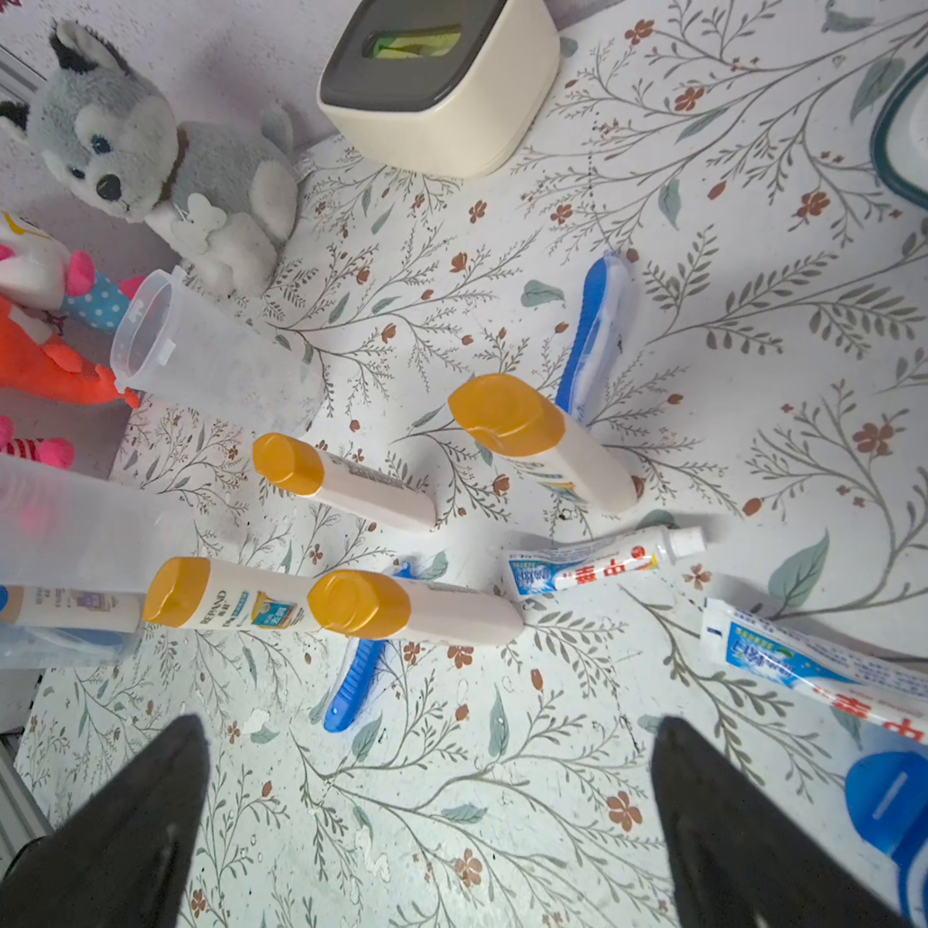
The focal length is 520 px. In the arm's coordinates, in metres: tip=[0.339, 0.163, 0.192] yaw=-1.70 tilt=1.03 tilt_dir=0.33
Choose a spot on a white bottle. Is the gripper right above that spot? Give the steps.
White bottle: at (299, 469)
Going straight down, the gripper lands at: (675, 721)
Gap right in the picture ≈ -0.125 m
Gap up in the picture ≈ 0.101 m
Picture right, in the arm's axes = (cos(yaw), sin(yaw)) = (cos(-1.70), sin(-1.70)) = (-0.129, -0.992)
Picture up, in the arm's axes = (-sin(yaw), cos(yaw)) = (0.992, -0.129)
Move = gap right × picture right + gap up × picture up = -0.125 × (-0.129, -0.992) + 0.101 × (0.992, -0.129) = (0.116, 0.111) m
Target = tip + move = (0.339, 0.163) + (0.116, 0.111) = (0.455, 0.274) m
Length of the move = √(0.116² + 0.111²) = 0.161 m
Lined up (within 0.02 m)? 0.161 ≥ 0.02, so no
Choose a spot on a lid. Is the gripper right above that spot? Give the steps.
Lid: at (506, 414)
Going straight down, the gripper lands at: (675, 721)
Gap right in the picture ≈ -0.012 m
Gap up in the picture ≈ 0.093 m
Picture right, in the arm's axes = (cos(yaw), sin(yaw)) = (cos(-1.70), sin(-1.70)) = (-0.129, -0.992)
Picture up, in the arm's axes = (-sin(yaw), cos(yaw)) = (0.992, -0.129)
Move = gap right × picture right + gap up × picture up = -0.012 × (-0.129, -0.992) + 0.093 × (0.992, -0.129) = (0.094, 0.000) m
Target = tip + move = (0.339, 0.163) + (0.094, 0.000) = (0.433, 0.163) m
Length of the move = √(0.094² + 0.000²) = 0.094 m
Lined up (within 0.02 m)? 0.094 ≥ 0.02, so no
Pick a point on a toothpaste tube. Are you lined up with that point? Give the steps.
Toothpaste tube: at (902, 701)
Going straight down, the gripper lands at: (675, 721)
Gap right in the picture ≈ 0.079 m
Gap up in the picture ≈ 0.008 m
Picture right, in the arm's axes = (cos(yaw), sin(yaw)) = (cos(-1.70), sin(-1.70)) = (-0.129, -0.992)
Picture up, in the arm's axes = (-sin(yaw), cos(yaw)) = (0.992, -0.129)
Move = gap right × picture right + gap up × picture up = 0.079 × (-0.129, -0.992) + 0.008 × (0.992, -0.129) = (-0.002, -0.079) m
Target = tip + move = (0.339, 0.163) + (-0.002, -0.079) = (0.337, 0.084) m
Length of the move = √((-0.002)² + (-0.079)²) = 0.079 m
Lined up (within 0.02 m)? 0.079 ≥ 0.02, so no
